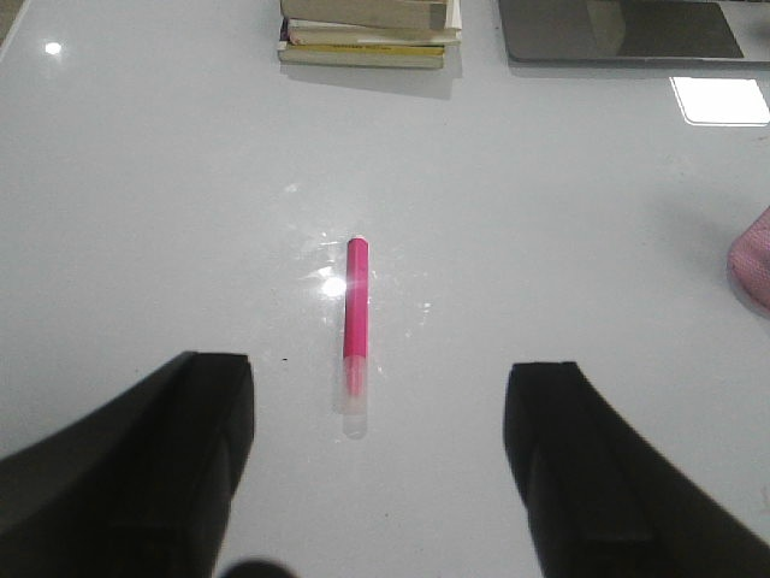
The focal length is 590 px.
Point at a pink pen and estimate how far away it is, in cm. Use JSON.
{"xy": [356, 294], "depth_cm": 41.2}
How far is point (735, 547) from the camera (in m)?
0.07
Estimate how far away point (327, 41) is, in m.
0.54
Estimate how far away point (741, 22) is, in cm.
58.2
